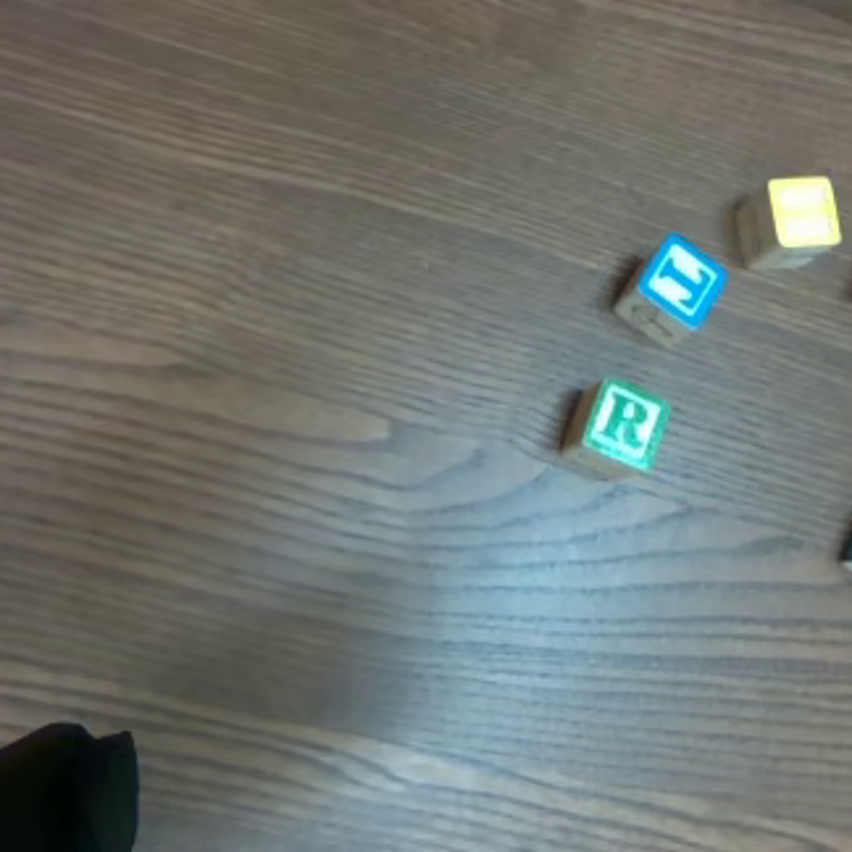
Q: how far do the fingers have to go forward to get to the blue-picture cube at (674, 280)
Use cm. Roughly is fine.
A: around 27 cm
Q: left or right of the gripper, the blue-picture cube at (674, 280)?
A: right
